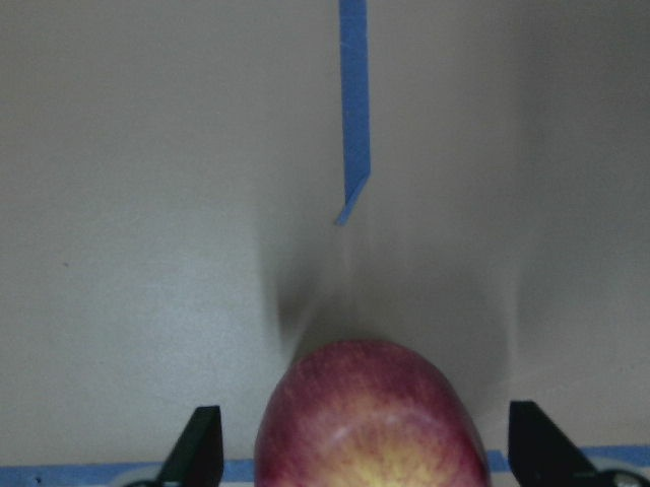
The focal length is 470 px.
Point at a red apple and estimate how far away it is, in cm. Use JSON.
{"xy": [362, 413], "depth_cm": 13.0}
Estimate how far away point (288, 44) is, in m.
0.171
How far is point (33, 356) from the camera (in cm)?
18.9
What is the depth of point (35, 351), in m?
0.189
